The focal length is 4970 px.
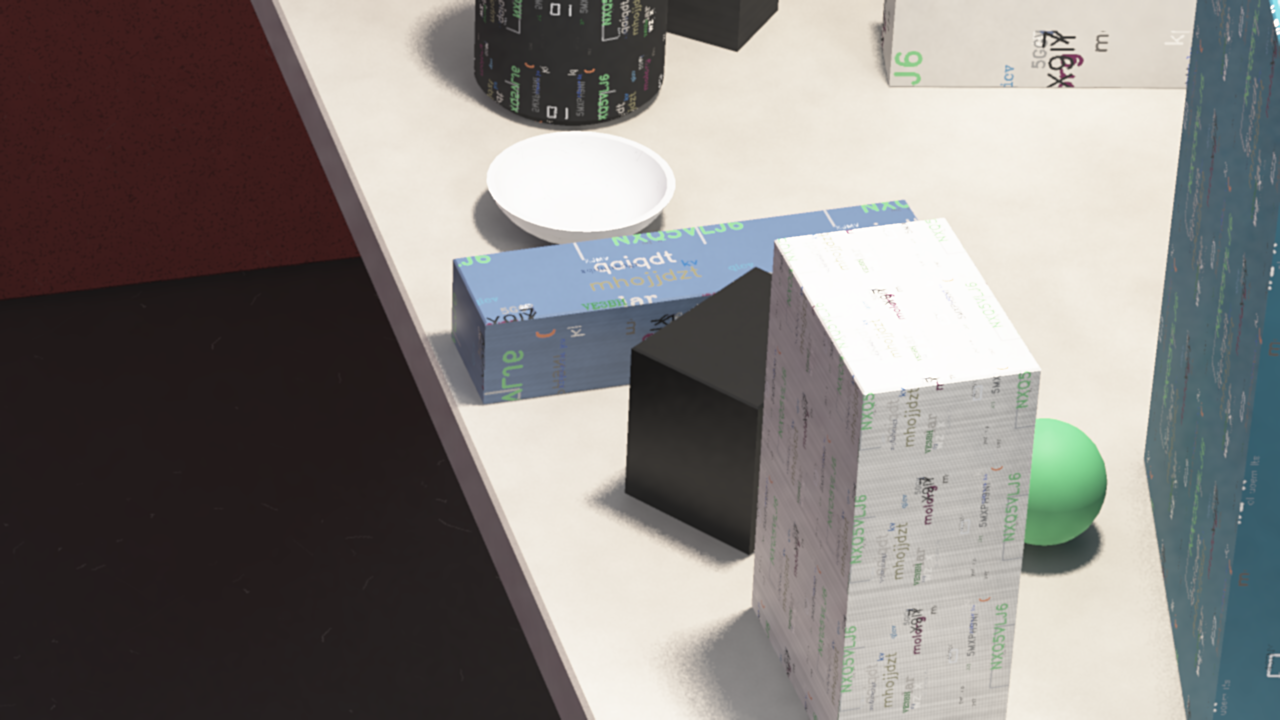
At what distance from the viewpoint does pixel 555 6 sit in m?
2.10

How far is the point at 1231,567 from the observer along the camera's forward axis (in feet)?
5.60

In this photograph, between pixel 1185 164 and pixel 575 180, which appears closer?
pixel 1185 164

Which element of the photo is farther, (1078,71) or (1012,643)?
(1078,71)

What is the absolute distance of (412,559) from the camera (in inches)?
133.56

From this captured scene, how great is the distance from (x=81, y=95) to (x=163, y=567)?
1.260ft

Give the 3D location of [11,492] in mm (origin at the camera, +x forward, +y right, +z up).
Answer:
(3439, -435, -92)

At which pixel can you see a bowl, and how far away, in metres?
(580, 186), 2.087 metres

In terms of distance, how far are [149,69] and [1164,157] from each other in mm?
1543

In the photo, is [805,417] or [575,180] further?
[575,180]

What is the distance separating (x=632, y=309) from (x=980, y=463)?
270 mm

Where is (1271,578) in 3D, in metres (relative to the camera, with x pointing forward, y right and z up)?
(1.708, 0.217, -0.075)

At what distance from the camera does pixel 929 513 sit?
67.84 inches

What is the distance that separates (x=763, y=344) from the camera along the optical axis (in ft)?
6.16

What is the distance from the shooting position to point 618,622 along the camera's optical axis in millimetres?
1843

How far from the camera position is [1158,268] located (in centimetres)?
205.9

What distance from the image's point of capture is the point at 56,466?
346.7cm

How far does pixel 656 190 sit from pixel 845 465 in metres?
0.38
